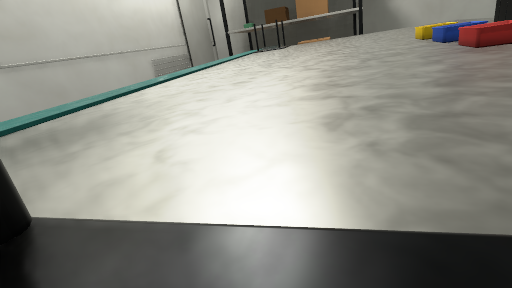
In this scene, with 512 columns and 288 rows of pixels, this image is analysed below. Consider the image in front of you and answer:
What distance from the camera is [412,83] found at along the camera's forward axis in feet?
1.38

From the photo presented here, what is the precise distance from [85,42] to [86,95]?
1.260 feet

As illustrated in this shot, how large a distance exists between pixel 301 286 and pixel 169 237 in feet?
0.21

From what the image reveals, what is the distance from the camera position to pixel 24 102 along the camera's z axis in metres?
1.57

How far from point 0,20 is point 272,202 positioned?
6.652 ft

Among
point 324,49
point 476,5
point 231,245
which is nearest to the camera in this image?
point 231,245

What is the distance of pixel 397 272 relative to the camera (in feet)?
0.29

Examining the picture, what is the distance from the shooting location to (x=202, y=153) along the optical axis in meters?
0.28

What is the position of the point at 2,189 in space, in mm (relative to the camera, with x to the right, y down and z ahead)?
(-131, 24, 143)

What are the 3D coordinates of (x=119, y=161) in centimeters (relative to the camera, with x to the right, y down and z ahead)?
(-14.9, 1.9, 30.0)

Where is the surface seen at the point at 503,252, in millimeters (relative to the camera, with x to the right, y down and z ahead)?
(81, 35, 90)

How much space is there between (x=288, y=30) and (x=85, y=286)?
14.574ft

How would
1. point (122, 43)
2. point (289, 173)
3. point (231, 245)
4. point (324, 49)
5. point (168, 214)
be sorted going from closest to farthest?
point (231, 245) → point (168, 214) → point (289, 173) → point (324, 49) → point (122, 43)

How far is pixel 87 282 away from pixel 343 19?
4.41 metres

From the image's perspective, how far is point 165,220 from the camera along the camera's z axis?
0.18 meters

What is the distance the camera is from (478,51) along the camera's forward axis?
598 millimetres

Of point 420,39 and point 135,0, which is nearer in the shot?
point 420,39

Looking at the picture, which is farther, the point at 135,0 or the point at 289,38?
the point at 289,38

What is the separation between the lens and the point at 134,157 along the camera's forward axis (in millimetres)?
304

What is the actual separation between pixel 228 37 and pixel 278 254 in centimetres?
347.6

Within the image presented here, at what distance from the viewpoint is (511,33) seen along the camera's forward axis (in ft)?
2.02

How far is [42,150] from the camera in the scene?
0.40 meters

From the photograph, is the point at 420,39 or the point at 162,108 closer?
the point at 162,108
